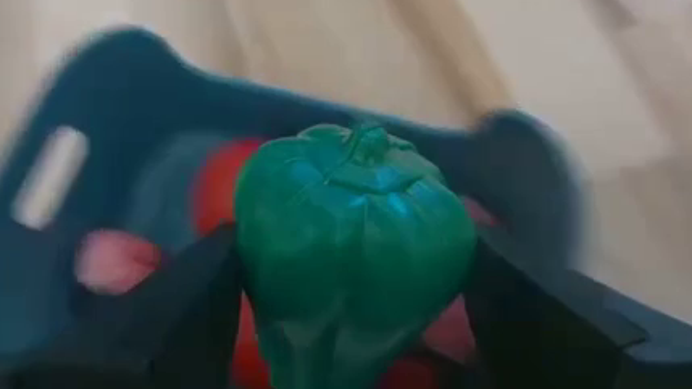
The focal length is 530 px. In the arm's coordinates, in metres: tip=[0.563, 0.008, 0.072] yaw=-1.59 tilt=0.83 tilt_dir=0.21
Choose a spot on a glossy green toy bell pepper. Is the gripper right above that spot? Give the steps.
Glossy green toy bell pepper: at (352, 249)
Where the gripper would land: (356, 239)
Gap right in the image ≈ 0.003 m
Gap up in the image ≈ -0.008 m
Image right, in the arm's axes = (cos(yaw), sin(yaw)) = (cos(-1.59), sin(-1.59)) = (-0.019, -1.000)
Image up, in the arm's axes = (-sin(yaw), cos(yaw)) = (1.000, -0.019)
Move = gap right × image right + gap up × image up = 0.003 × (-0.019, -1.000) + (-0.008) × (1.000, -0.019) = (-0.008, -0.003) m
New position = tip + move = (0.563, 0.008) + (-0.008, -0.003) = (0.555, 0.005) m
Distance to move = √((-0.008)² + (-0.003)²) = 0.009 m
Lined up (within 0.02 m)? 0.009 < 0.02, so yes
